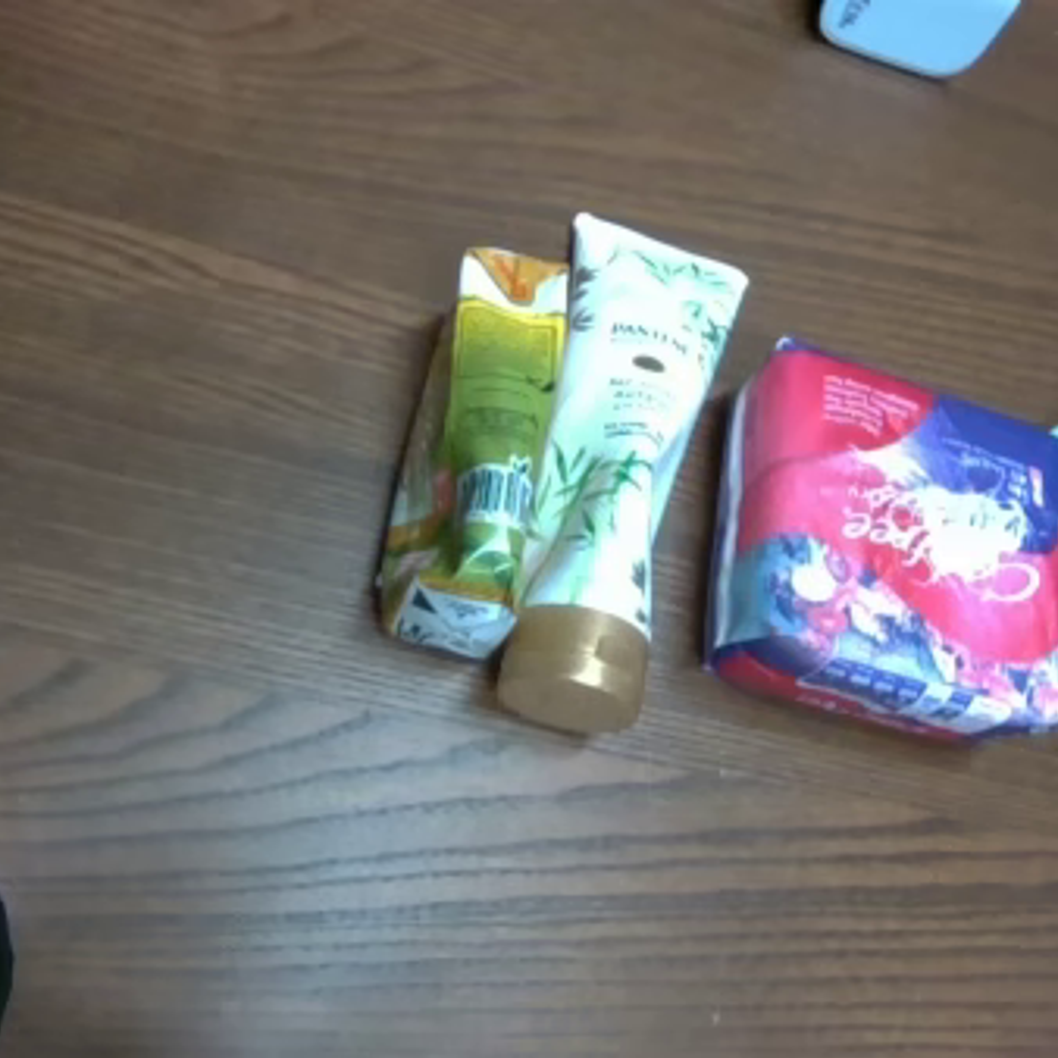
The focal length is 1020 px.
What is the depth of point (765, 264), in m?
0.453
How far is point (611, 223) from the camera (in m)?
0.436
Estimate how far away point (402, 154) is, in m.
0.418
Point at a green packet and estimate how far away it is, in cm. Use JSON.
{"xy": [461, 518], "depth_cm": 30.9}
